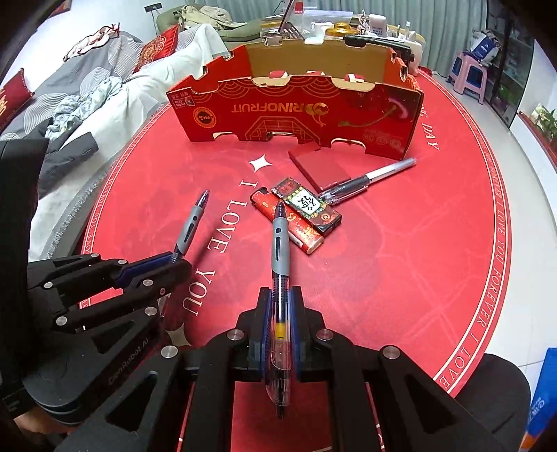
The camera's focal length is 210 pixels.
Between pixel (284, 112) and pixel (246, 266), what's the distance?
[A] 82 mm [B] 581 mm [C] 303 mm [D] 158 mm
D
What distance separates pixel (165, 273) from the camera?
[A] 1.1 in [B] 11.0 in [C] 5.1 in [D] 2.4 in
C
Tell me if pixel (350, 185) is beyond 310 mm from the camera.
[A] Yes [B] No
B
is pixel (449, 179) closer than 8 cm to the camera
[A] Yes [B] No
B
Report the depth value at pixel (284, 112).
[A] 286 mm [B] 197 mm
B
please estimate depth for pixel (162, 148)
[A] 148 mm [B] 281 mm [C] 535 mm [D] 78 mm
B
